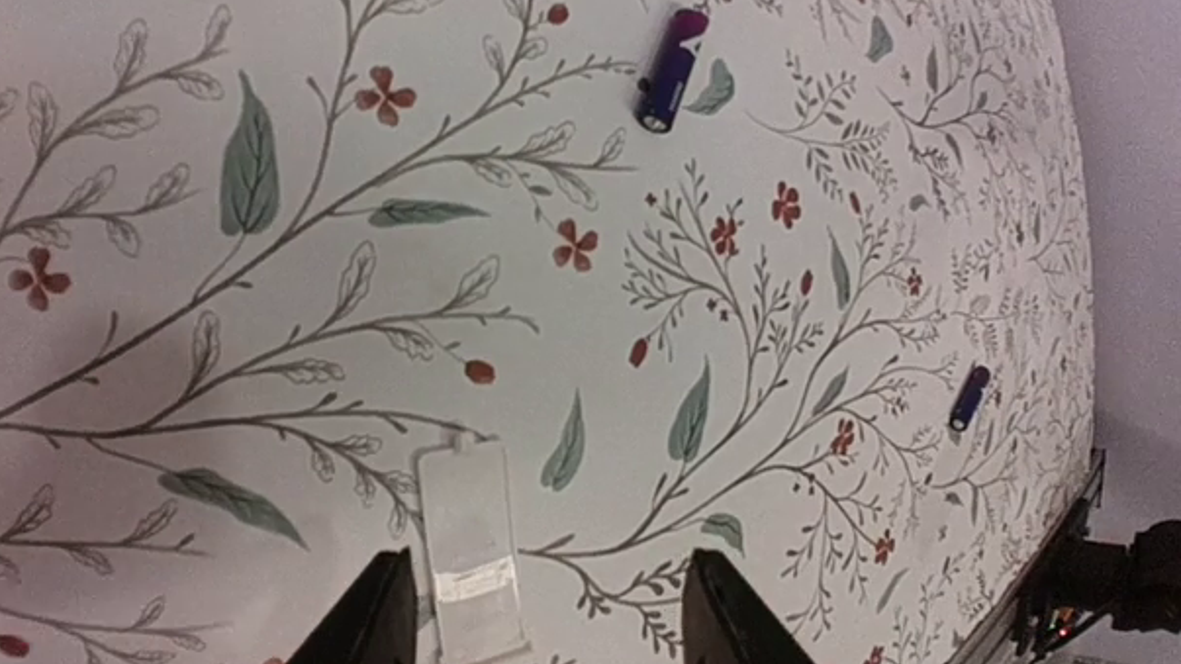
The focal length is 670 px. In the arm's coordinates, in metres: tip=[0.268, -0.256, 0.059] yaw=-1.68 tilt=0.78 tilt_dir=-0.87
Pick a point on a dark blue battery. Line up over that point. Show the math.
Dark blue battery: at (674, 65)
Spot straight below the gripper: (398, 492)
Gap right in the picture: about 0.078 m
Gap up in the picture: about 0.114 m
Picture right, in the arm's axes = (cos(yaw), sin(yaw)) = (cos(-1.68), sin(-1.68)) = (-0.109, -0.994)
Picture up, in the arm's axes = (-sin(yaw), cos(yaw)) = (0.994, -0.109)
Move = gap right * picture right + gap up * picture up = 0.078 * (-0.109, -0.994) + 0.114 * (0.994, -0.109) = (0.105, -0.090) m
Target = tip + move = (0.268, -0.256) + (0.105, -0.090) = (0.373, -0.346) m
Length of the move = sqrt(0.105^2 + (-0.090)^2) = 0.138 m
Lined up before the move (within 0.02 m)? 0.138 >= 0.02, so no
